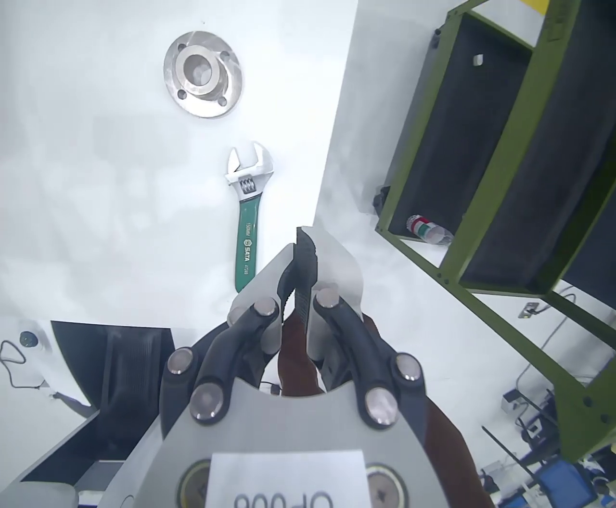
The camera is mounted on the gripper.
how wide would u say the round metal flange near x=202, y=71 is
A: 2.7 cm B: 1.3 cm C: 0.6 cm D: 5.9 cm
D
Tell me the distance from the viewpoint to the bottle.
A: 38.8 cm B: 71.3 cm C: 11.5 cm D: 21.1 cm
B
